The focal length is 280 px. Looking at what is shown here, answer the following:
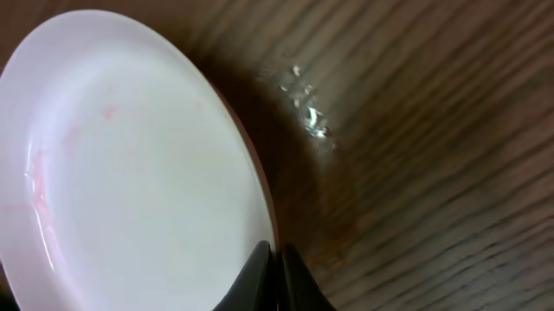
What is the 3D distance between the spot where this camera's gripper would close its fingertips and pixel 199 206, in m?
0.038

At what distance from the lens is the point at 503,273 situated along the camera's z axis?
12.0 cm

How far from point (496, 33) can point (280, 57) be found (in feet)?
0.283

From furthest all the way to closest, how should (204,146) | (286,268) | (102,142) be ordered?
(102,142) > (204,146) > (286,268)

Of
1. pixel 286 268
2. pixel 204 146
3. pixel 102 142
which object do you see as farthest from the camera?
pixel 102 142

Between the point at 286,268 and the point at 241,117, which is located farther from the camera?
the point at 241,117

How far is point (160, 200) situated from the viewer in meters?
0.121

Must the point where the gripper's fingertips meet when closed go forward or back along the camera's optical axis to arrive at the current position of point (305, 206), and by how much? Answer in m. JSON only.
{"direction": "forward", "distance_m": 0.044}

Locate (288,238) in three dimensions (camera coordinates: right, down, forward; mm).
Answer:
(7, 43, 144)

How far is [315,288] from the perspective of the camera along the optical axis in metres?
0.063

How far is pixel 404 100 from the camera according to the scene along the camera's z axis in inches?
4.71

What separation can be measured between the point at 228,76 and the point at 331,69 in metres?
0.049

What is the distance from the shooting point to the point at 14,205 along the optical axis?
0.493 feet

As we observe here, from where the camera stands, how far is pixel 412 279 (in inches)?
5.14

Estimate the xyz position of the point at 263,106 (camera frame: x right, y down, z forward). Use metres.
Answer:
(-0.005, -0.023, 0.136)

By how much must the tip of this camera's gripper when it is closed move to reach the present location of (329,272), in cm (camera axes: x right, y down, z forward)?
(2.8, 2.5, 4.6)

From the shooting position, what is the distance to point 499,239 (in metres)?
0.119

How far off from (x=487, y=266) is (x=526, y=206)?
0.099ft

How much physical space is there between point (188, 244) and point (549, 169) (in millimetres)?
150

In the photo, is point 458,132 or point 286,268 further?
point 458,132

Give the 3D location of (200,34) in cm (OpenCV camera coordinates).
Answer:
(-3.7, -6.0, 13.9)

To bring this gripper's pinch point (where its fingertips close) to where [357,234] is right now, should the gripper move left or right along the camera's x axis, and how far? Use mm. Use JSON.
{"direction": "right", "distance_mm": 40}

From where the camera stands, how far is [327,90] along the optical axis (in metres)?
0.127

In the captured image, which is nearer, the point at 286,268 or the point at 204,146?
the point at 286,268

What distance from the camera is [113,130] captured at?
125mm

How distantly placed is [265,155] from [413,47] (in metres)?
0.080
